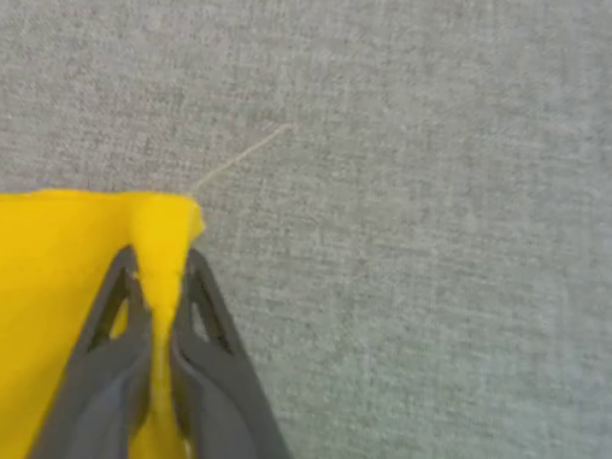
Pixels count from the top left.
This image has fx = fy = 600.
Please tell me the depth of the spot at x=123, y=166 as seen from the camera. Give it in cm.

around 10.7 cm

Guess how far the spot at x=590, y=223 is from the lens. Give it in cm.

around 12.2 cm

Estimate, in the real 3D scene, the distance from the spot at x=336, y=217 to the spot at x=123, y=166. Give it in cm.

around 4.0 cm

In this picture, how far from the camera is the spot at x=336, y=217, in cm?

around 11.3 cm

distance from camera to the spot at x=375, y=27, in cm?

around 12.8 cm

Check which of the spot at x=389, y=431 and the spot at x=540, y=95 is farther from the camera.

the spot at x=540, y=95

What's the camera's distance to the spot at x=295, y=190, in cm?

around 11.4 cm

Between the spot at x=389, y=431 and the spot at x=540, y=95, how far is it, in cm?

around 7.0 cm

